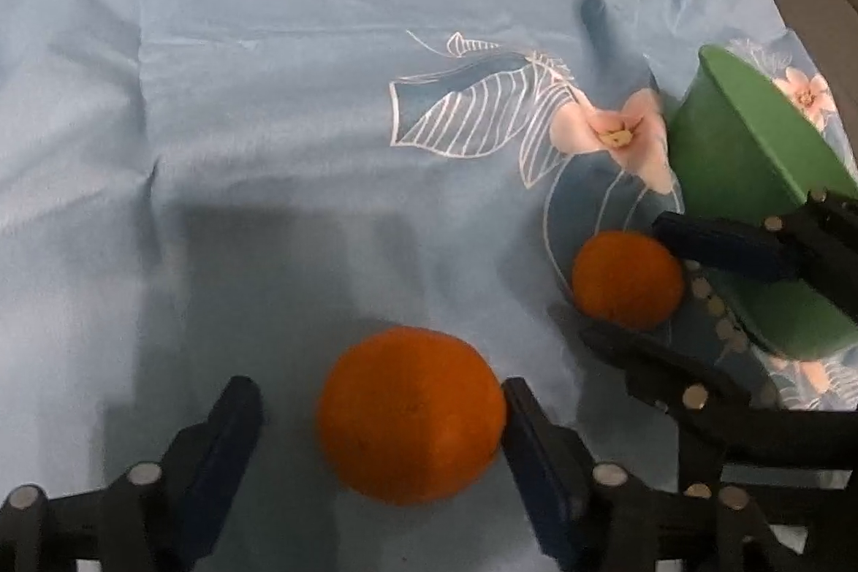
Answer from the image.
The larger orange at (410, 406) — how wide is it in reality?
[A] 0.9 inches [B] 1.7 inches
[B] 1.7 inches
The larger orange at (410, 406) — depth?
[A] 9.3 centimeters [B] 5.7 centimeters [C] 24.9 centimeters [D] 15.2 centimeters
[A] 9.3 centimeters
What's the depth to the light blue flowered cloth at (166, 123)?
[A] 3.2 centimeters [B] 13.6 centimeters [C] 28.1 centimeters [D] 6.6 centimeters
[B] 13.6 centimeters
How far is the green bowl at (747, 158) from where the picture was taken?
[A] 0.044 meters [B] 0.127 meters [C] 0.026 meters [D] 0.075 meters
[B] 0.127 meters
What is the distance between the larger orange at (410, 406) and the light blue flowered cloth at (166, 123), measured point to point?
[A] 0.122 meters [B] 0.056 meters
[A] 0.122 meters
